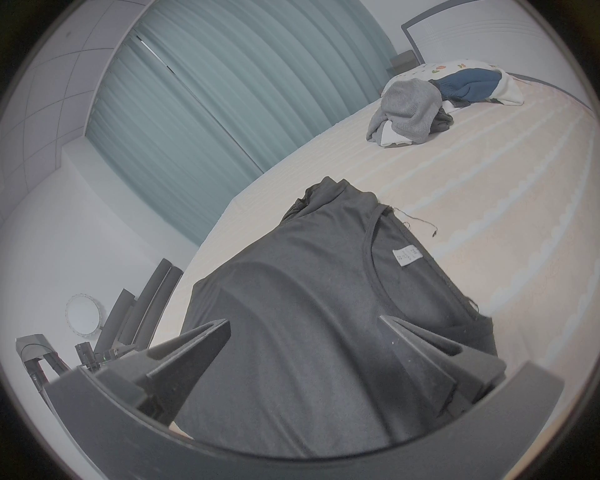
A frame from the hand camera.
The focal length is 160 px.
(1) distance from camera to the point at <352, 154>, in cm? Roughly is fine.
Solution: It's 43 centimetres away.
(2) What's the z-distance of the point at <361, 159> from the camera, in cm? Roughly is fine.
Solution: Close to 38 centimetres.
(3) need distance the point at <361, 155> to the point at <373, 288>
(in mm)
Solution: roughly 377 millimetres
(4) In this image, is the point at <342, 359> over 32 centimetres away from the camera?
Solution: No
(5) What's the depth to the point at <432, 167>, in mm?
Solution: Close to 212 millimetres.
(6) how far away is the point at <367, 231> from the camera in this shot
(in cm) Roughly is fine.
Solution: 22 centimetres from the camera.
